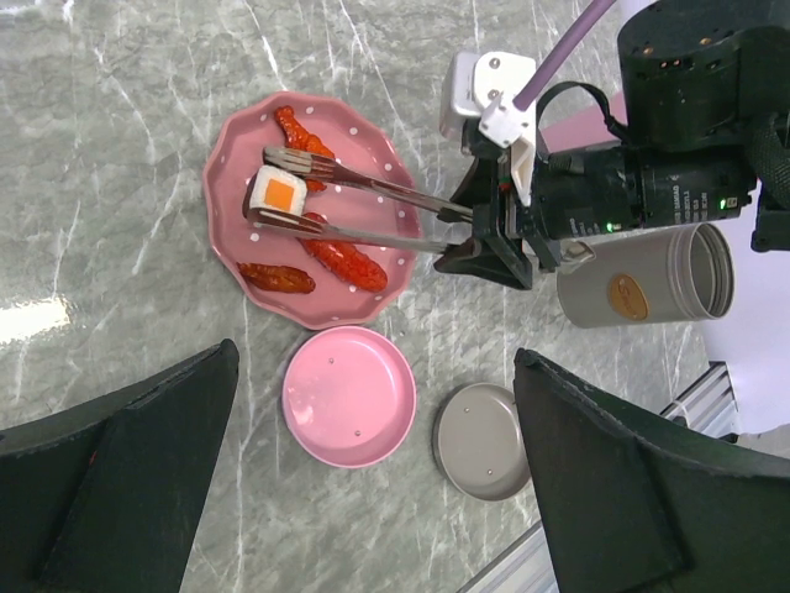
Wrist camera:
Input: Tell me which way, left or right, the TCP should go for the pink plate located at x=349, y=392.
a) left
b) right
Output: a
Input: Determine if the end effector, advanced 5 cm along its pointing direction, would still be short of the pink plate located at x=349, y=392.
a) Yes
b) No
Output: a
